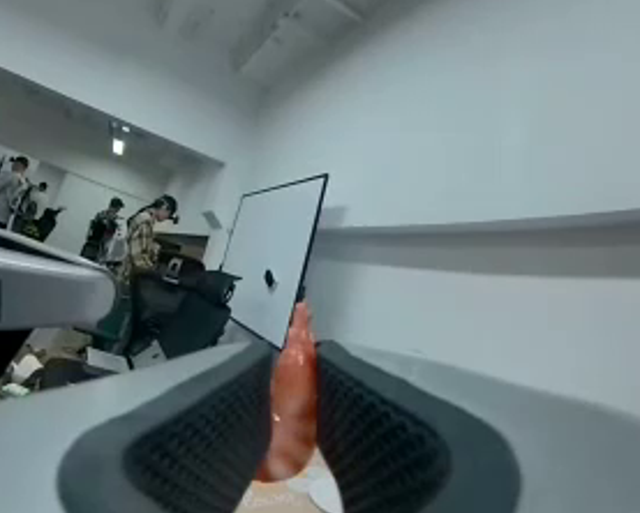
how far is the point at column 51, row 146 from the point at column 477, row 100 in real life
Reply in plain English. As the crow flies, the point at column 477, row 100 to the point at column 51, row 146 is 5.57 m.
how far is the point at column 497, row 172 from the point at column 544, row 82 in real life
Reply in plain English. As the crow flies, the point at column 544, row 82 to the point at column 497, row 172 is 0.35 m.
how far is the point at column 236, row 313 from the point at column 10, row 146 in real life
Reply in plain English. As the crow flies, the point at column 10, row 146 to the point at column 236, row 313 is 4.75 m.
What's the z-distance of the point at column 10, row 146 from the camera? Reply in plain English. The picture puts the point at column 10, row 146 at a depth of 3.87 m.
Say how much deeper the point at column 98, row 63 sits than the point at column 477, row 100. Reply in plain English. The additional distance from the camera to the point at column 98, row 63, beyond the point at column 477, row 100, is 1.39 m.
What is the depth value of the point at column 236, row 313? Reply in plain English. The distance from the camera to the point at column 236, row 313 comes out to 2.17 m.
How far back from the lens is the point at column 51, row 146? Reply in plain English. The point at column 51, row 146 is at a depth of 4.17 m.
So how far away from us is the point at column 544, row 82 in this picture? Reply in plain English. Seen from the camera, the point at column 544, row 82 lies at a depth of 0.98 m.
